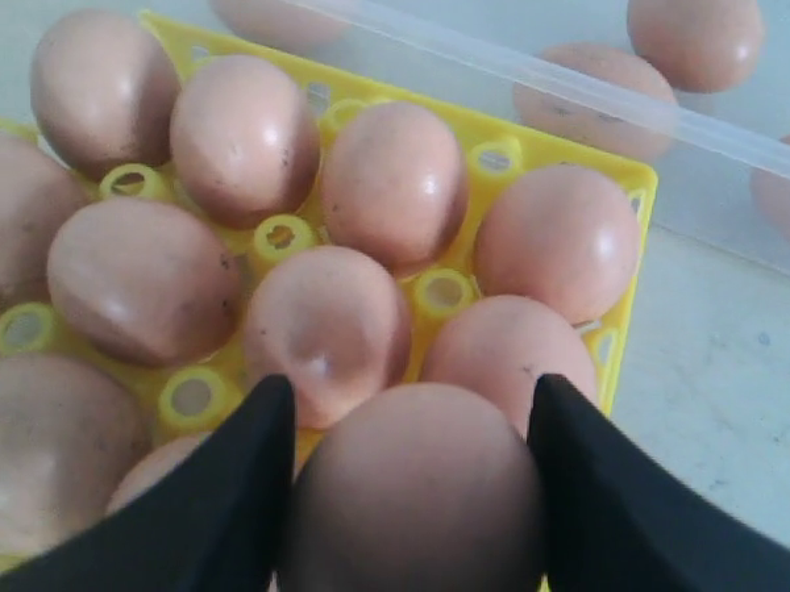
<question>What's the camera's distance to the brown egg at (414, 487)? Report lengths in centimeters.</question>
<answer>8.9</answer>
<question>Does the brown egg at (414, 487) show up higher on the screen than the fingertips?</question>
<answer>no</answer>
